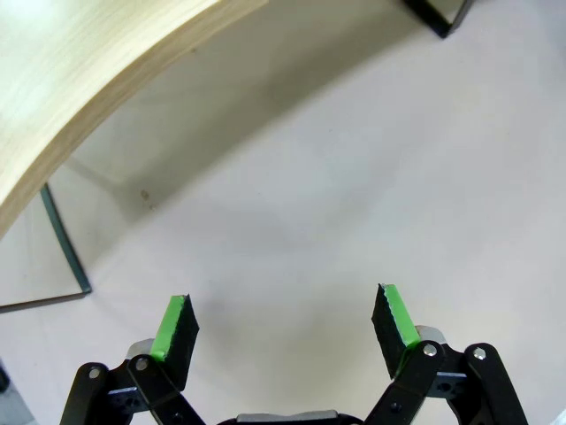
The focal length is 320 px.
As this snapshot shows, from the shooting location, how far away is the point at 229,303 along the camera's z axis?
0.242 m

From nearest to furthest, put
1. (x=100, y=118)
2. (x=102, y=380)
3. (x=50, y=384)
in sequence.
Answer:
(x=102, y=380)
(x=100, y=118)
(x=50, y=384)

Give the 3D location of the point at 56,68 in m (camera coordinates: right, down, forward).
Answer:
(-0.090, -0.059, 0.095)

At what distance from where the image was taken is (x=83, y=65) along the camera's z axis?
0.093 metres

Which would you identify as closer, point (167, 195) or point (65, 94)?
point (65, 94)

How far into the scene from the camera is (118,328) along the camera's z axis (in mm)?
251

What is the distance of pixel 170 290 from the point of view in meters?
0.248

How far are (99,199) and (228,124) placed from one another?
0.137 meters

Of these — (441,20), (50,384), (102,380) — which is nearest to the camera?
(102,380)

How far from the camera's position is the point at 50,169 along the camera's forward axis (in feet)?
0.344

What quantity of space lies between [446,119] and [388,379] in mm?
216

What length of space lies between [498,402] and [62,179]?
360 millimetres

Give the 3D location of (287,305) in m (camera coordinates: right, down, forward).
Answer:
(0.004, 0.067, 0.237)

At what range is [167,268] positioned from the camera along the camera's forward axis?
24.9 centimetres

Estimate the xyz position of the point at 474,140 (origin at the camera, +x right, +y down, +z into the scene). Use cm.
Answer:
(15.9, -6.4, 22.9)

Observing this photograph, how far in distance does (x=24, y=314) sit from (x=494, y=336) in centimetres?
47.4

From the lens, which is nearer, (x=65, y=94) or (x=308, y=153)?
(x=65, y=94)

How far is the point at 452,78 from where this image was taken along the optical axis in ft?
0.768

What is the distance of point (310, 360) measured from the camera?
23.3 cm

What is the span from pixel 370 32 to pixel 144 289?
297 millimetres

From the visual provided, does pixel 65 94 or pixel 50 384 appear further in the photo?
pixel 50 384

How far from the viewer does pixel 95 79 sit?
9.2cm

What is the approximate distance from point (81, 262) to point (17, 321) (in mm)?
144
